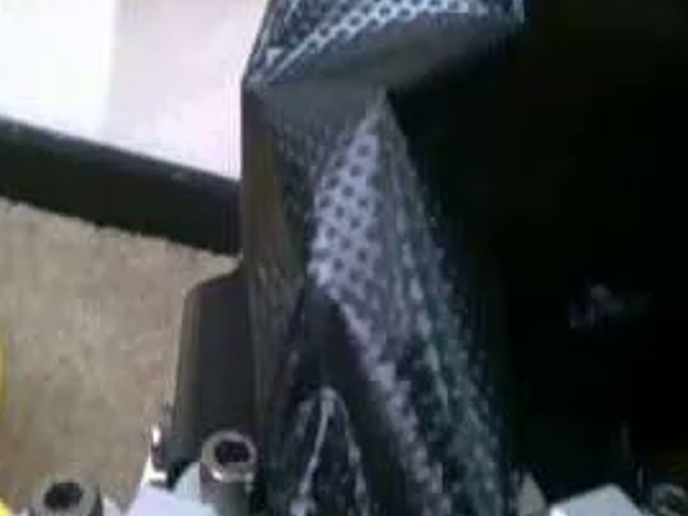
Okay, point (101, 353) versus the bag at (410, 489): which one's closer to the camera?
The bag at (410, 489).
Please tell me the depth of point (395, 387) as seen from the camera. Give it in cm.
8.7 cm.
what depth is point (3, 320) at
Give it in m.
0.497 m.
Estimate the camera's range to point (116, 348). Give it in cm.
52.0 cm.
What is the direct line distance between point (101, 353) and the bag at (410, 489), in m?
0.458 m.
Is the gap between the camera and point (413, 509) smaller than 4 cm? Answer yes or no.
No.
